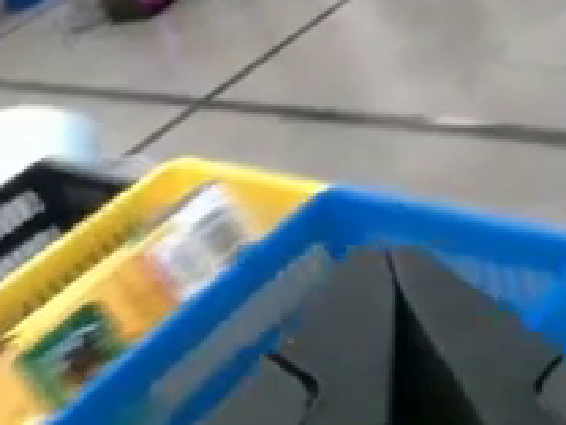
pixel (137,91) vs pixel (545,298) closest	pixel (545,298)
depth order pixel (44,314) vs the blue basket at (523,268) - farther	pixel (44,314)
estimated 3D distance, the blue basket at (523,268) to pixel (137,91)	4.00 m
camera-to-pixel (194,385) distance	0.29 m
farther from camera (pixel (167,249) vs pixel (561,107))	pixel (561,107)
